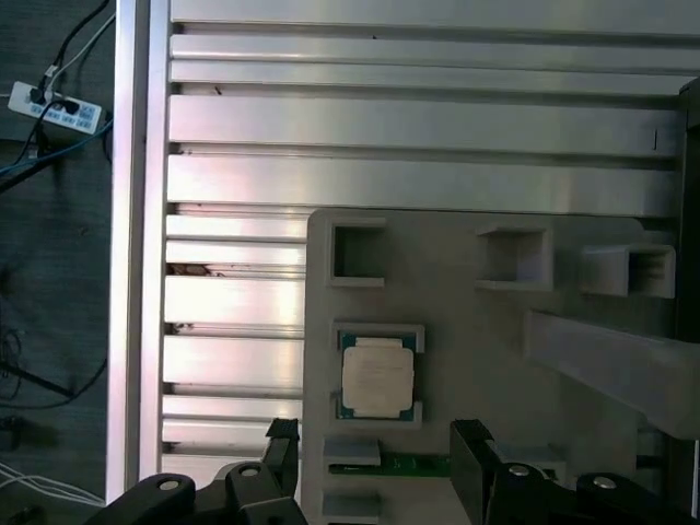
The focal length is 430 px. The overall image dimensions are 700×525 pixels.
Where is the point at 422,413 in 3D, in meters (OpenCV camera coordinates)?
(0.047, 0.094, 0.277)

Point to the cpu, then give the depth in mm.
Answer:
(377, 377), 262 mm

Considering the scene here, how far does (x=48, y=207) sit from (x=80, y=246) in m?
0.131

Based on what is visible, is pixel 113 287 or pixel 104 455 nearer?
pixel 113 287

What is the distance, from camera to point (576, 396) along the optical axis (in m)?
0.278

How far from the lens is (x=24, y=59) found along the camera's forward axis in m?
1.107

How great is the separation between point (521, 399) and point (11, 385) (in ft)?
4.365

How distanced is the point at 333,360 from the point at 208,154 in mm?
158

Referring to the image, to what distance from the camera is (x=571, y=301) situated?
277mm

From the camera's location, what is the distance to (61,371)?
44.12 inches

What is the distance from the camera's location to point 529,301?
27.7cm

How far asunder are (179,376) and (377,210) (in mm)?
170

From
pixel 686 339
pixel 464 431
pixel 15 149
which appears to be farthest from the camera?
pixel 15 149

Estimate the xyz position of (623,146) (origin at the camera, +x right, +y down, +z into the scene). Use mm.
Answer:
(180, -80, 281)

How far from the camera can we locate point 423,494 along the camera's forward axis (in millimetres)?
279

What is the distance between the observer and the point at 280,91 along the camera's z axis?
283mm

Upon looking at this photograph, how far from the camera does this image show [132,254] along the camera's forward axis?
0.932ft

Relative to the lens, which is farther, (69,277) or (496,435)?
(69,277)
